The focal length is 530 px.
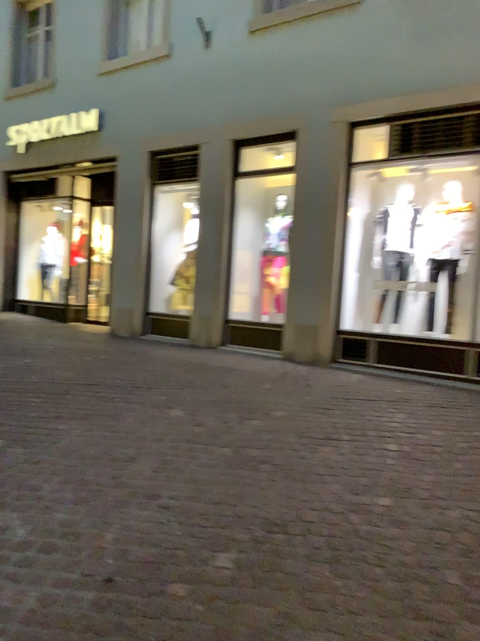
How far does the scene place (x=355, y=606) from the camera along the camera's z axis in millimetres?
1939

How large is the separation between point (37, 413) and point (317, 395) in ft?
7.38

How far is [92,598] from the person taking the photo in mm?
1947

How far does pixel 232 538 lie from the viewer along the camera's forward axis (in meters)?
2.36

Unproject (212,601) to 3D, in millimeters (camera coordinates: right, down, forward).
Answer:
(-98, 1058, 1953)

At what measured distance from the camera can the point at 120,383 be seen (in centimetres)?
473

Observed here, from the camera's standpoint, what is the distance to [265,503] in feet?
8.82

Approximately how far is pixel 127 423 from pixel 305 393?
1627mm

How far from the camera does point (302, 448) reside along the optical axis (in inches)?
134

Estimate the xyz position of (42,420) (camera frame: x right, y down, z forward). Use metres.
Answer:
(-1.38, 0.75, 3.72)

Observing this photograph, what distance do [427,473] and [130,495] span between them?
1.69m

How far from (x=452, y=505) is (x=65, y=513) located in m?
1.93

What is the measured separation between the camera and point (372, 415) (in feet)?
13.3

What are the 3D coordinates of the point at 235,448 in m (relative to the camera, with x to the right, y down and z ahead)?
(-0.03, 0.86, 3.38)

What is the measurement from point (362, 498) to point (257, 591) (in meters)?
0.95

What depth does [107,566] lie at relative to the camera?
2.13m

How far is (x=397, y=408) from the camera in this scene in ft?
14.0
